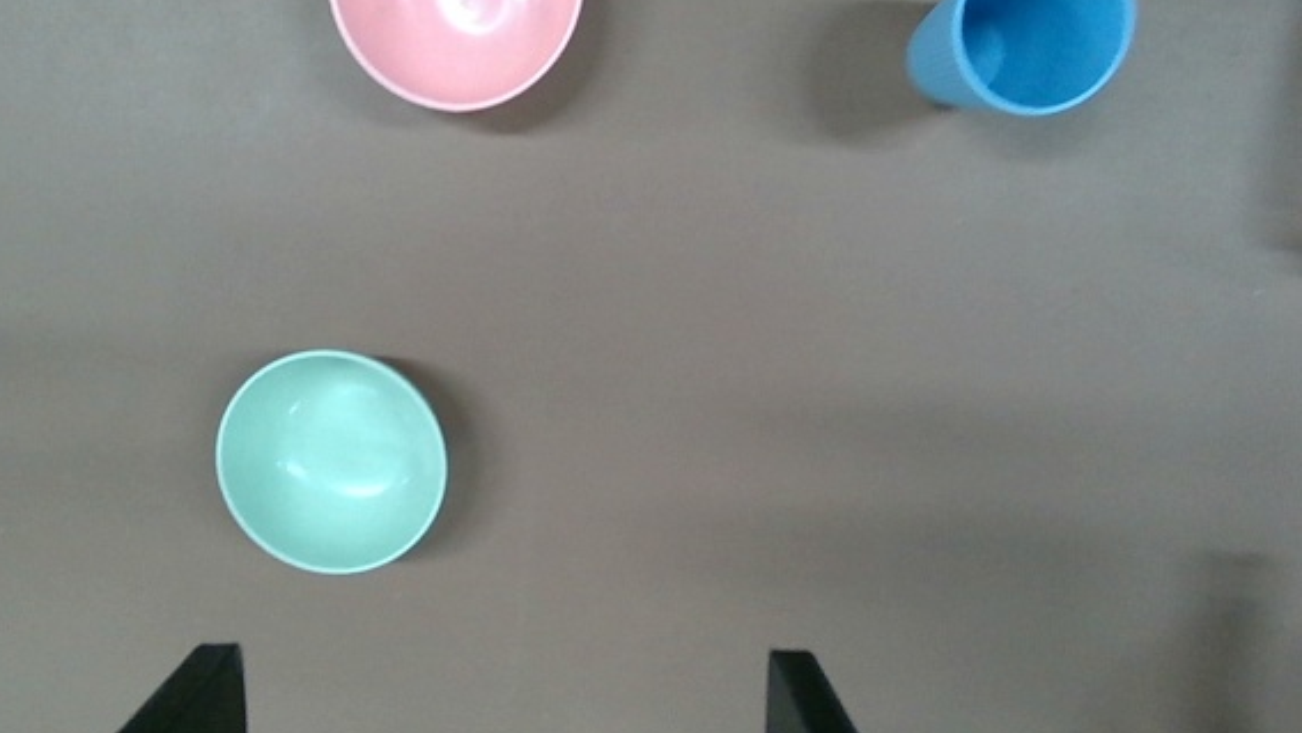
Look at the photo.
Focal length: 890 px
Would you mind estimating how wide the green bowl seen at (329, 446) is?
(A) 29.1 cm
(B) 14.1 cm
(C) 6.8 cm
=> B
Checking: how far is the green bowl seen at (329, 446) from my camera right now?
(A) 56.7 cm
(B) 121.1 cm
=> A
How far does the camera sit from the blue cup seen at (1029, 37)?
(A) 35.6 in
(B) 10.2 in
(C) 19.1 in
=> C
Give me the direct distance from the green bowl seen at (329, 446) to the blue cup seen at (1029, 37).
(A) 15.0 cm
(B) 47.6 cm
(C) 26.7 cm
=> B
